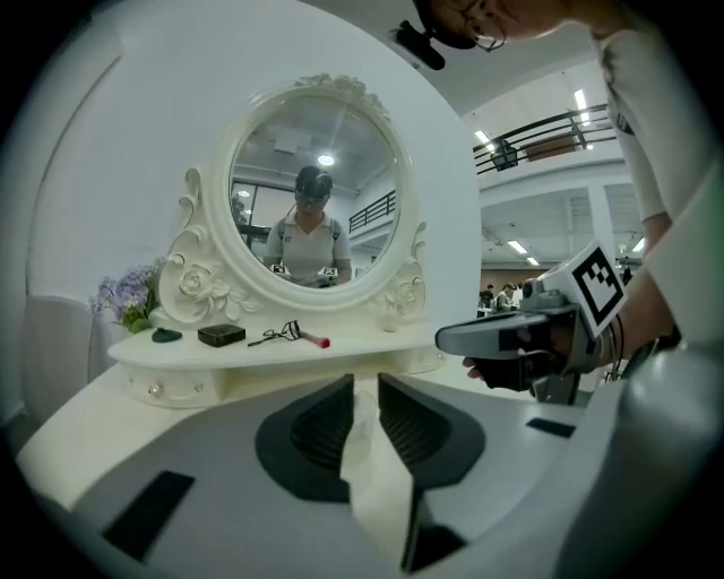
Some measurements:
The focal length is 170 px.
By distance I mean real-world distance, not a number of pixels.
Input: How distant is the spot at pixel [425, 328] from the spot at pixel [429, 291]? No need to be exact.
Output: 14 cm
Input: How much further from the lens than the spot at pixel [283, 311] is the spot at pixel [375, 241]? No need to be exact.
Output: 15 cm
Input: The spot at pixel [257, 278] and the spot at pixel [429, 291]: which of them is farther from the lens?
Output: The spot at pixel [429, 291]
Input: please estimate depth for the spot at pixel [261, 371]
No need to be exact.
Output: 29 cm
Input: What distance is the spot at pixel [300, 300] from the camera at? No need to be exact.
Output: 34 cm
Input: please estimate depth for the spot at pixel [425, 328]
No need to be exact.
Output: 49 cm
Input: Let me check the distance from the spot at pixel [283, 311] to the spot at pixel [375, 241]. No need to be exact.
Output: 31 cm
